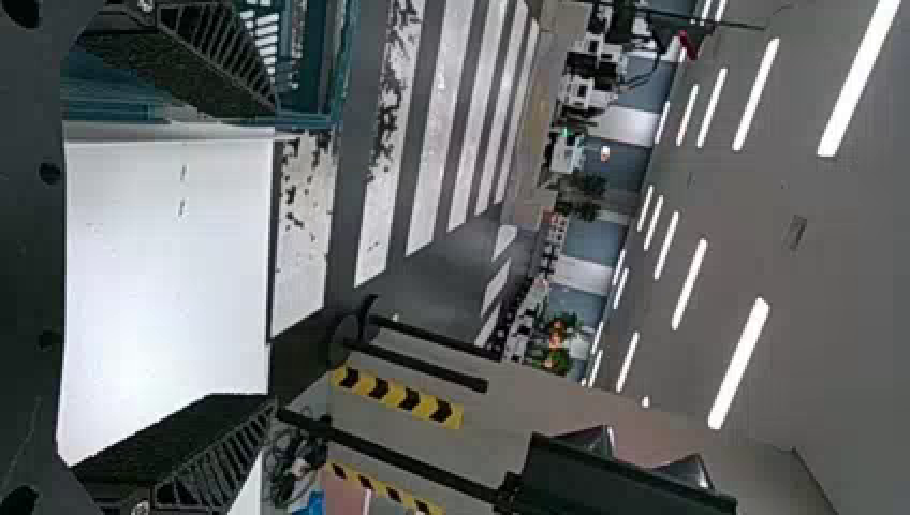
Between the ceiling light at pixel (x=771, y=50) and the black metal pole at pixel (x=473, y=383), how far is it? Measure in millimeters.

roughly 5334 mm

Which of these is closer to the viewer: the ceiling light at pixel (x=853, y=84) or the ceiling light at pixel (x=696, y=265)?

the ceiling light at pixel (x=853, y=84)

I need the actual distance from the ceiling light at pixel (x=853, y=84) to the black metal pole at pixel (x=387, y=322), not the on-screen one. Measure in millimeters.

roughly 3599 mm

